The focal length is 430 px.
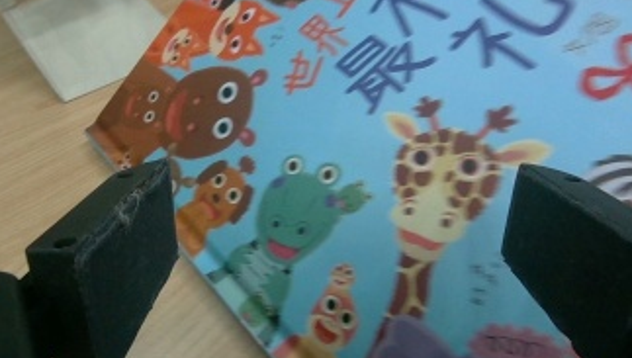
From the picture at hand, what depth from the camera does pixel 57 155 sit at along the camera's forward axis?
0.688ft

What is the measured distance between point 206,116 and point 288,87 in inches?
1.59

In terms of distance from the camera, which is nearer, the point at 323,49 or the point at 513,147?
the point at 513,147

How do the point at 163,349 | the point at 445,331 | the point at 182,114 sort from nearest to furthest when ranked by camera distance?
1. the point at 445,331
2. the point at 163,349
3. the point at 182,114

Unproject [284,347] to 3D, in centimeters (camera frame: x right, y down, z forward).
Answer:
(-1.1, 5.7, 14.4)

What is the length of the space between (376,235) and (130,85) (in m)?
0.147

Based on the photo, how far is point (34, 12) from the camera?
0.299 m

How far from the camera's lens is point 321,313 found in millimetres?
144

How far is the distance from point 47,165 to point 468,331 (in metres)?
0.202

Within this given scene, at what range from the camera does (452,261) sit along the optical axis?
13.1cm

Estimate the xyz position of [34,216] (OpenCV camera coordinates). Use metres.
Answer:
(-0.127, 0.017, 0.186)

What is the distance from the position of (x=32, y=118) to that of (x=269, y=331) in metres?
0.183

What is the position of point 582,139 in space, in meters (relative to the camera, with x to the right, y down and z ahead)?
(0.078, -0.011, 0.126)

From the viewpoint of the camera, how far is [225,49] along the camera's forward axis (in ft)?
0.616

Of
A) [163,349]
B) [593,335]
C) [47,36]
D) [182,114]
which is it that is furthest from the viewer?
[47,36]

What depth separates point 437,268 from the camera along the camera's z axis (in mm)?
133

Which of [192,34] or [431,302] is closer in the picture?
[431,302]

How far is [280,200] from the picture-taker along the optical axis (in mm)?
160

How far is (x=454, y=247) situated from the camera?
13.2cm

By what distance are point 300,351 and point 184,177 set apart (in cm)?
8.7

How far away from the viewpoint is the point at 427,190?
0.456 feet

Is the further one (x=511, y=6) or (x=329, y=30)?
(x=329, y=30)
